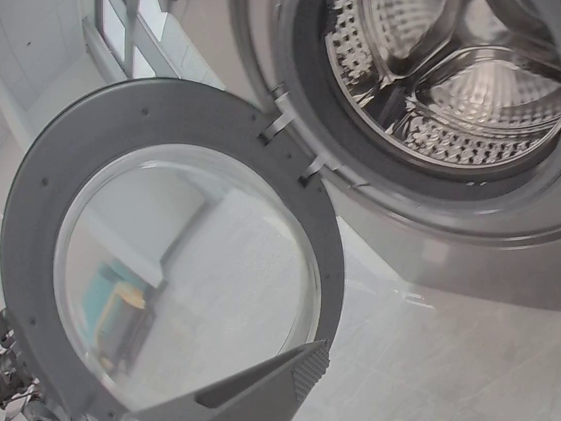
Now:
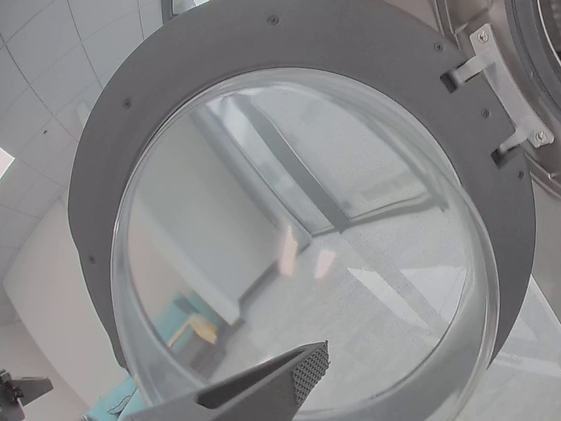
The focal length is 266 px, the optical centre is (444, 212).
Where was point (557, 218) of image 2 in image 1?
[358, 211]
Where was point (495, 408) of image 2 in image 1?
[356, 340]
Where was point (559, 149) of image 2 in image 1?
[345, 173]
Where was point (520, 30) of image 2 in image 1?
[302, 101]
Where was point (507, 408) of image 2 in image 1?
[363, 340]
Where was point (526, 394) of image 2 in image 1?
[376, 329]
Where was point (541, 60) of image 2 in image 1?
[318, 120]
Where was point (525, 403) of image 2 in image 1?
[374, 336]
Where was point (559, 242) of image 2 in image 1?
[370, 225]
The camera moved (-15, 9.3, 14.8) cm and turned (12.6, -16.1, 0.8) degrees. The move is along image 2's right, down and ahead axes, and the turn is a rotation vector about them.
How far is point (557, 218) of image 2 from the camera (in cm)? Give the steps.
In image 1: (358, 211)
Lens distortion: small
Without the rotation = (358, 211) rotated by (-12.6, 16.1, -0.8) degrees = (435, 270)
Parallax in x = 435 − 557 = -122 px
Pixels from centre = 435 − 444 = -9 px
Depth = (focal length × move right − pixels from centre × move ahead) ÷ parallax = (266 × (-15) − (-9) × 14.8) ÷ (-122) = (-3990 − (-133.2)) ÷ (-122) = -3856.8 ÷ (-122) = 31.6 cm
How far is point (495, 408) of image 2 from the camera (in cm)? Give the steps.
In image 1: (356, 340)
Lens distortion: too large to triangulate
Depth ≈ 43.9 cm
